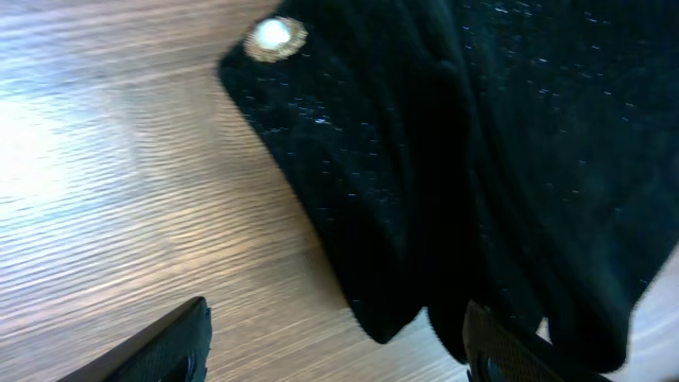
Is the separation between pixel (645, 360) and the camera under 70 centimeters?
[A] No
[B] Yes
[B]

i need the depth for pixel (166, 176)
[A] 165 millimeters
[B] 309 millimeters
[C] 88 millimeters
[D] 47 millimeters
[A]

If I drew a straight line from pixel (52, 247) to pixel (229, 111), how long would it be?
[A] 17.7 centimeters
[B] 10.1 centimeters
[B]

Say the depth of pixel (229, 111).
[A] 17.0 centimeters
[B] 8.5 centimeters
[A]

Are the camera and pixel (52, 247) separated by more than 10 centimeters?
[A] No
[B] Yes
[B]

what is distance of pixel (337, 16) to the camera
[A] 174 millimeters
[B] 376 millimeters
[A]

